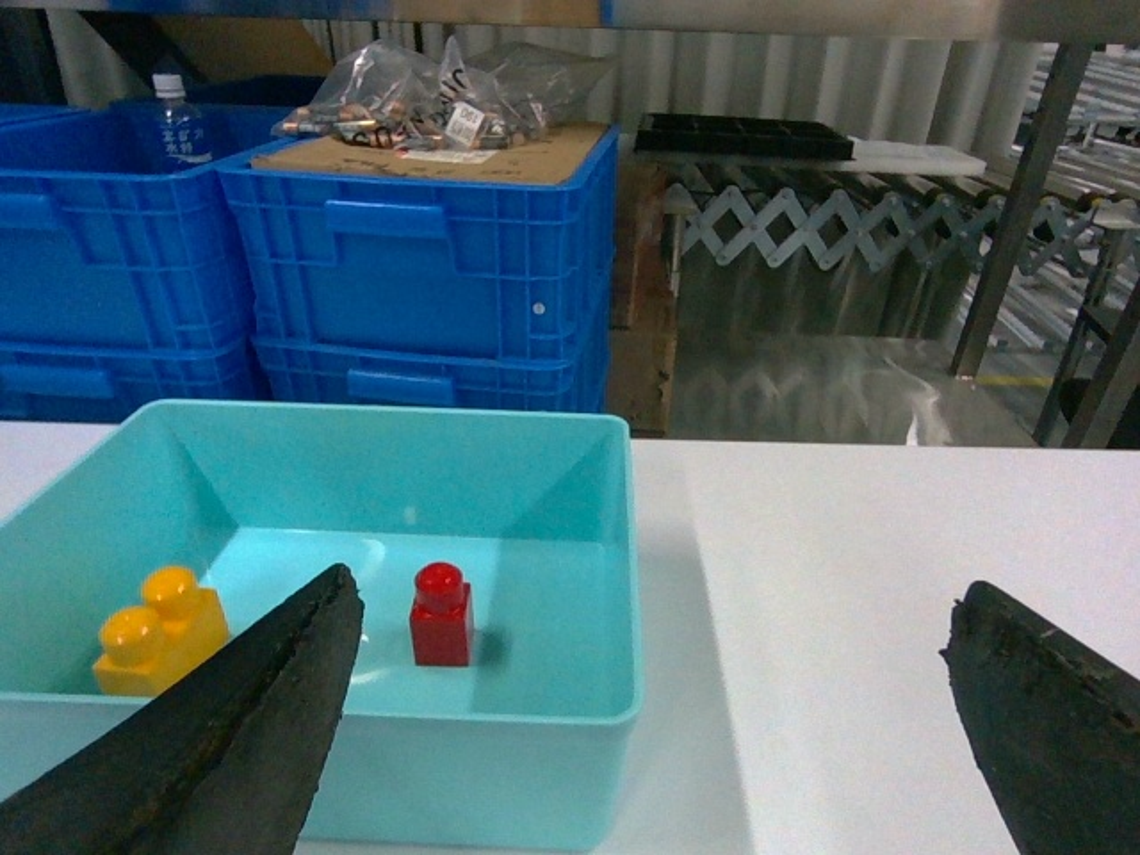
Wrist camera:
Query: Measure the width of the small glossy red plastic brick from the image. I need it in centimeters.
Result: Approximately 3.2 cm.
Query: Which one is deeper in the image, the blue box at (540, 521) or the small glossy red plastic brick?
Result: The blue box.
